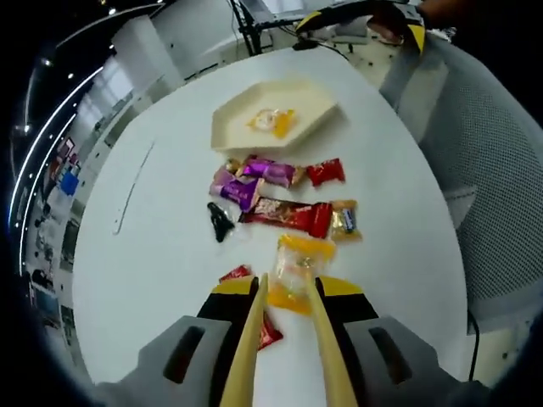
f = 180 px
<question>Quick one: depth of the white table at column 161, row 253 in m? A rough figure will do.</question>
<answer>0.21 meters</answer>
<question>Judge whether the red candy bar at column 288, row 214 lies more than 0.1 meters away from the camera.</question>
<answer>Yes</answer>
<question>Which one is more in the foreground, the cream tray at column 254, row 136 or the small red candy at column 327, row 172?</question>
<answer>The small red candy</answer>
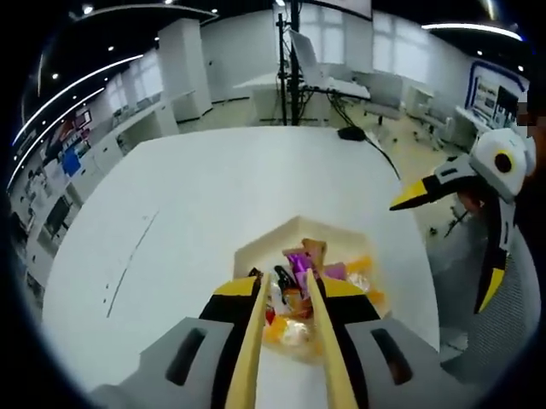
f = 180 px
<question>Quick one: depth of the point at column 153, row 313 in m? A rough figure will do.</question>
<answer>0.19 meters</answer>
<question>Judge whether the white round table at column 213, row 196 lies more than 0.9 meters away from the camera.</question>
<answer>No</answer>
<question>Which one is more in the foreground, the cream hexagonal container at column 300, row 227 or the stand at column 295, row 68?</question>
<answer>The cream hexagonal container</answer>
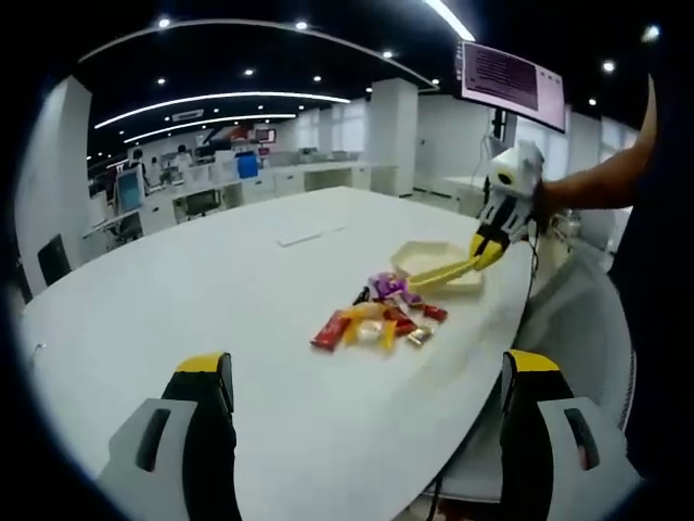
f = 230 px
<question>Quick one: depth of the point at column 335, row 147 in m? A rough figure will do.</question>
<answer>5.85 meters</answer>
<question>Judge whether the point at column 436, row 361 lies more than 0.1 meters away from the camera.</question>
<answer>Yes</answer>
<question>Which one is more in the foreground, the white sheet at column 304, row 236 or the white table at column 217, row 293?</question>
<answer>The white table</answer>
